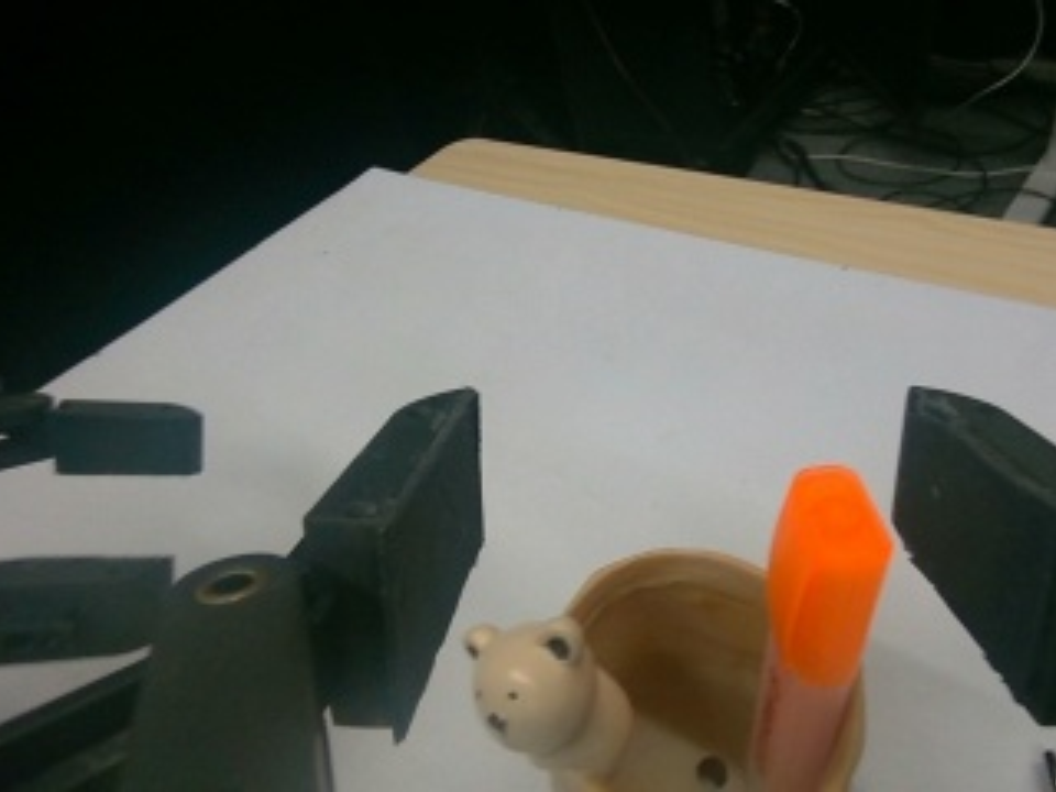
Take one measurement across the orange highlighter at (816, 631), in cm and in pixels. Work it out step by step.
True size ≈ 1.8 cm
Opposite edges: (770, 620), (863, 643)
Size in the image = √((863 − 770)² + (643 − 620)²) = 96 px
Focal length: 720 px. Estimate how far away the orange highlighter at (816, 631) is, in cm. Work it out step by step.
Depth = focal length × true size / size in the image = 720 × 1.8 / 96 = 13.5 cm
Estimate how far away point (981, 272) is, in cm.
38.5
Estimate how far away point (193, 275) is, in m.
1.062
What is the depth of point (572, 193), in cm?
52.6
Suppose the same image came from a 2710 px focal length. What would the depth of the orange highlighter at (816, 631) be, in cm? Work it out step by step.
Depth = focal length × true size / size in the image = 2710 × 1.8 / 96 = 50.8 cm
